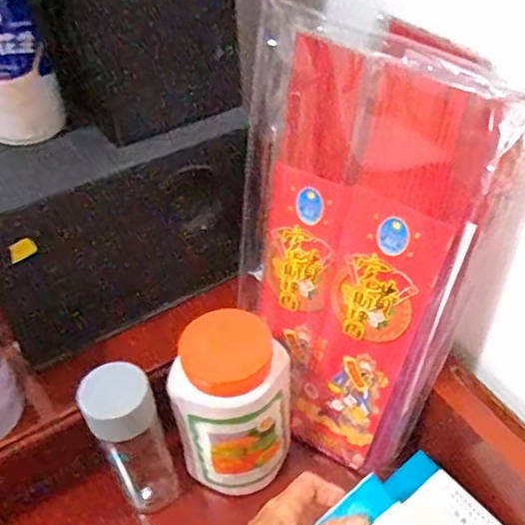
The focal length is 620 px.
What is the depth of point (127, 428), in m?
0.530
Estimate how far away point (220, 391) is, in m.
0.518
